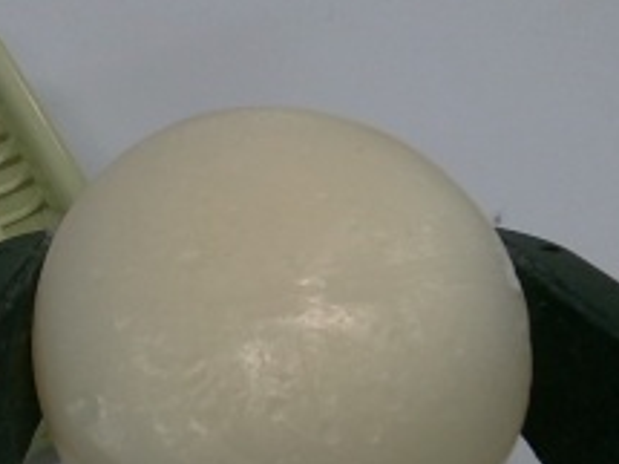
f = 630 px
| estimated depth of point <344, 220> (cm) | 7.7 |
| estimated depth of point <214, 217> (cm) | 7.6 |
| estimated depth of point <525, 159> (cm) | 22.5 |
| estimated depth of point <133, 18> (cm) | 22.3 |
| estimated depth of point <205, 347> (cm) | 6.9 |
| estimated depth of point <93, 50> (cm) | 21.2 |
